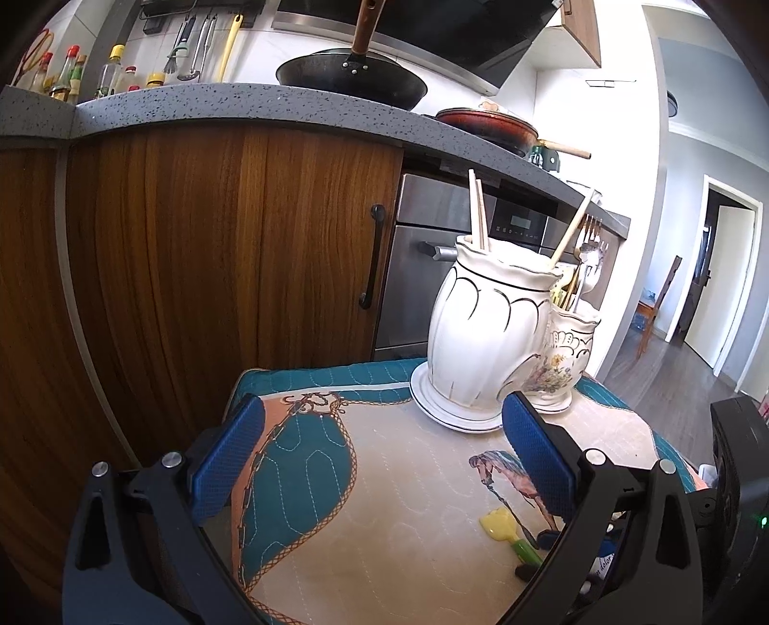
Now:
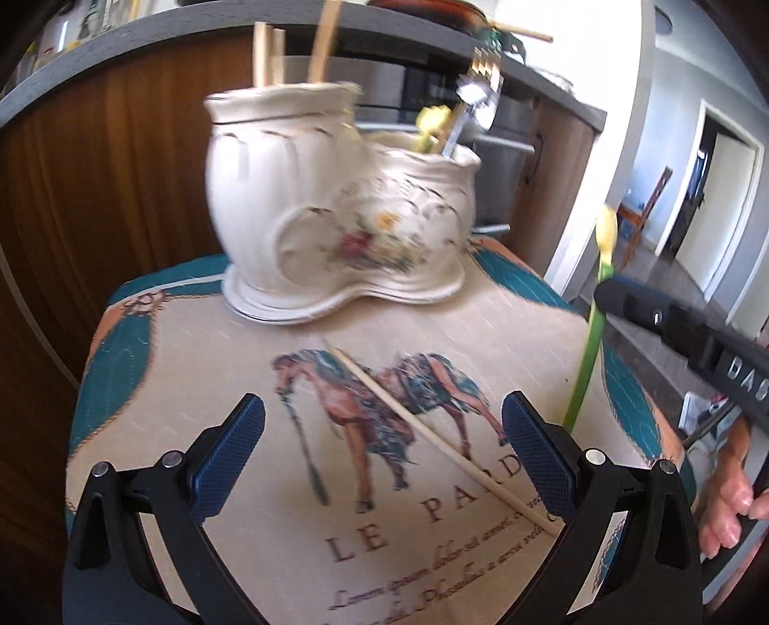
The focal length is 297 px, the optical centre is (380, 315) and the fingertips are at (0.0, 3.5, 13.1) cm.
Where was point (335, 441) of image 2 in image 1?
[532, 510]
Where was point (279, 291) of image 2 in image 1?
[481, 408]
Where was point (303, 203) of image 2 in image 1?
[533, 351]
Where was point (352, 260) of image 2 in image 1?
[528, 386]
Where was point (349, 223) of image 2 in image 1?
[541, 363]
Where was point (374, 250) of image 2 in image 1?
[542, 379]
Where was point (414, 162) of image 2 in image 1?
[577, 321]
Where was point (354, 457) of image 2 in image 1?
[546, 518]
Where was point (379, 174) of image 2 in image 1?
[556, 328]
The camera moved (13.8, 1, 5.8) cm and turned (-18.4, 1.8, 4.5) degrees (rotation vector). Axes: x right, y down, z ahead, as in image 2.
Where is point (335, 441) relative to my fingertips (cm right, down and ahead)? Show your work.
In image 1: (532, 510)
Lens distortion: too large to triangulate
Depth by eye ≈ 14.4 cm
Right of the camera ≈ -2.3 cm
Down from the camera ≈ 6.6 cm
From the fingertips = (right, down, depth) - fingertips = (-2.3, 6.6, 14.4) - (0.0, 3.5, 13.1) = (-2.3, 3.1, 1.3) cm
Would closing now pinch that exact spot? no
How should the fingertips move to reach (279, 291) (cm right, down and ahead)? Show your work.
In image 1: (481, 408)
Lens distortion: too large to triangulate
Depth by eye ≈ 17.3 cm
Right of the camera ≈ -6.2 cm
Down from the camera ≈ -1.5 cm
From the fingertips = (right, down, depth) - fingertips = (-6.2, -1.5, 17.3) - (0.0, 3.5, 13.1) = (-6.2, -5.0, 4.2) cm
Would closing now pinch that exact spot? no
